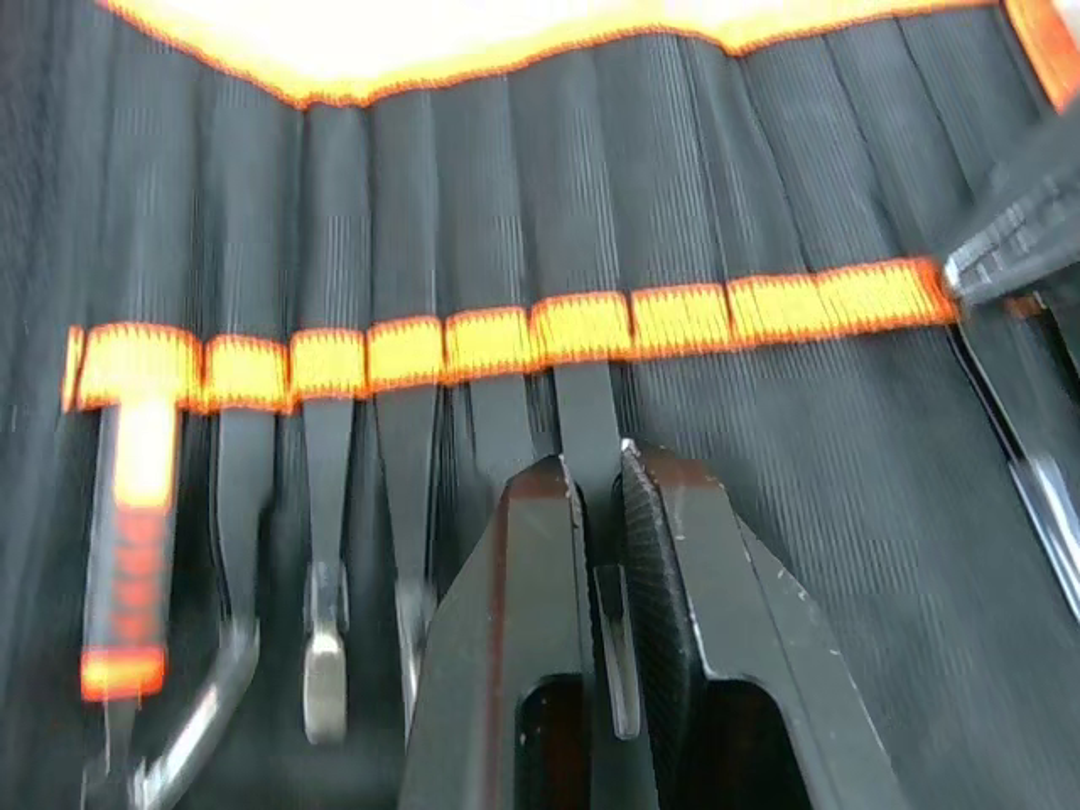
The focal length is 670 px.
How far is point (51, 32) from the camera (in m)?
0.120
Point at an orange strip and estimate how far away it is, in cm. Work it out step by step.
Pixel: (245, 367)
Edge pixels: (247, 336), (247, 407)
Size in the image = 407 - 336 = 71 px
Actual size ~ 1.2 cm
Distance from the camera = focal length * actual size / size in the image = 670 * 1.2 / 71 = 11.3 cm
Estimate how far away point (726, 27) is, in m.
0.125
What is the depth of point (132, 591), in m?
0.089
